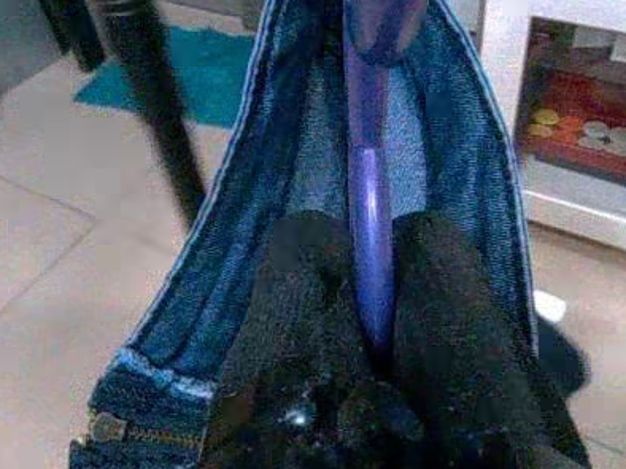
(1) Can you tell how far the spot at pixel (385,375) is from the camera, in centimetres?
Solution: The camera is 7.8cm from the spot at pixel (385,375).
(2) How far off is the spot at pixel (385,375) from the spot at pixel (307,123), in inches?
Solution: Just about 3.1in.
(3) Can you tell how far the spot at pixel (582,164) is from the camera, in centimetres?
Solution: 100.4cm, roughly.
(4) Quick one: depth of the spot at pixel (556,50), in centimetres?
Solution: Depth: 84.0cm.
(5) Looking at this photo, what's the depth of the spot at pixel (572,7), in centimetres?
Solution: The camera is 76.1cm from the spot at pixel (572,7).
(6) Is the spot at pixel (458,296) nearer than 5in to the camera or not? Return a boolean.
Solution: true
